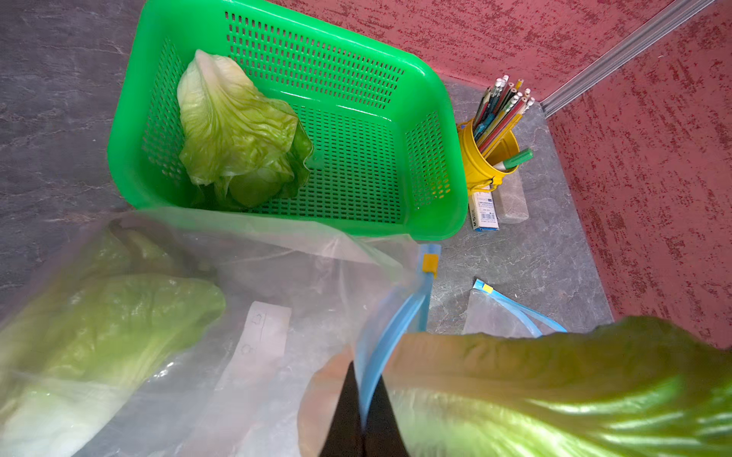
Check which of the small box @ (x=483, y=210) and the green basket @ (x=317, y=59) is farther from the camera. the small box
Check which of pixel (x=260, y=45) and pixel (x=626, y=219) is farther from the camera. pixel (x=626, y=219)
Check which of pixel (x=621, y=151) and the yellow pencil cup @ (x=486, y=158) is farther from the camera. pixel (x=621, y=151)
Check which of pixel (x=400, y=71) and pixel (x=62, y=113) is farther from the camera. pixel (x=400, y=71)
Tell me how far into the scene pixel (x=95, y=135) sits, measured from the camera. (in mm) No need to be exact. 288 mm
Find the distance between pixel (x=260, y=45) and the yellow pencil cup @ (x=486, y=158). (in mm) No need to be exact. 344 mm
